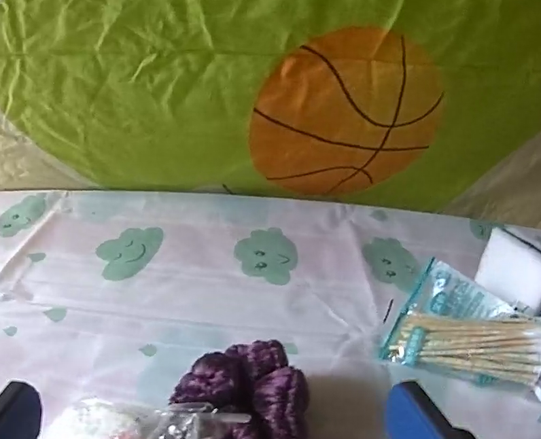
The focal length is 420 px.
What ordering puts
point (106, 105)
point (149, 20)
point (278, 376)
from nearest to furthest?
point (278, 376) → point (149, 20) → point (106, 105)

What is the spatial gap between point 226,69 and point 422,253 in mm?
200

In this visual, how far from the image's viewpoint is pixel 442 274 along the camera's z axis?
23.6cm

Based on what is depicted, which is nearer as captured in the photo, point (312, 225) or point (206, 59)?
point (206, 59)

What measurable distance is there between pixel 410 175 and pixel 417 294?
0.138 metres

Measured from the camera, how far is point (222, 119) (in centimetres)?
29.4

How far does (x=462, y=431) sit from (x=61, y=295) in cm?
23.0

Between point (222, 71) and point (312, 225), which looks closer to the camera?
point (222, 71)

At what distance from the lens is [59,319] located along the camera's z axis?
0.211 meters

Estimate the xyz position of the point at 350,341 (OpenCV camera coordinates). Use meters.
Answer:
(0.045, 0.066, 0.220)

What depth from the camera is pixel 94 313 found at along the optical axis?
8.65 inches

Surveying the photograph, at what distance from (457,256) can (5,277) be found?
1.117 feet

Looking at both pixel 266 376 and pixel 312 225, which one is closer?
pixel 266 376

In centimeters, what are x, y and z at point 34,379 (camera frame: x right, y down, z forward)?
(-11.6, 7.8, 17.1)

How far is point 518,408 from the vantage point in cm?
18.1

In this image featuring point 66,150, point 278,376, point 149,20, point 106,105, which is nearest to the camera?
point 278,376

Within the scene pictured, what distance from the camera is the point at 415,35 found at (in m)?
0.258

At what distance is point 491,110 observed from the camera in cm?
29.8

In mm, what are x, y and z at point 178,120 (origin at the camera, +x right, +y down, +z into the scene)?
(-65, -73, 293)

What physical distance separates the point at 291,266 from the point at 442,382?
0.418ft

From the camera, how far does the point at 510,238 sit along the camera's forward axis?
242 millimetres

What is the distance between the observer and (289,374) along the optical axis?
154mm

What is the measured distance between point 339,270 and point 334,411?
4.68 inches
